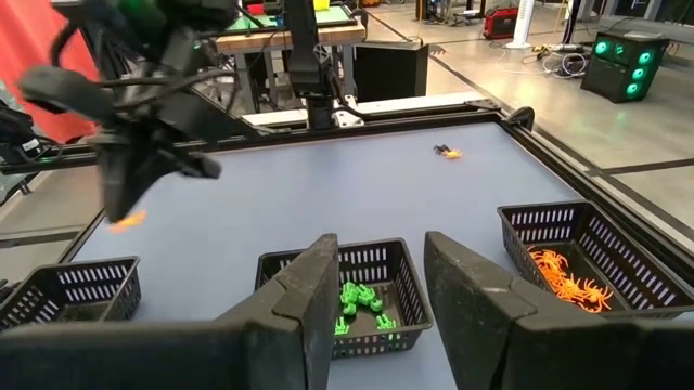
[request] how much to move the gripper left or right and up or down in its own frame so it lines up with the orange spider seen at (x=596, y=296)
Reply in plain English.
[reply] Move 23.9 centimeters to the right and 16.2 centimeters down.
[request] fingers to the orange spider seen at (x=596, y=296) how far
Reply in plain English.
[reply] I estimate 34.8 centimeters.
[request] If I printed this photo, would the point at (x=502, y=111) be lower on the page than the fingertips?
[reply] No.
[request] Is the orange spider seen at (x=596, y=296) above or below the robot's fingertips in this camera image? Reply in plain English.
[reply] The orange spider seen at (x=596, y=296) appears below the robot's fingertips in the camera image.
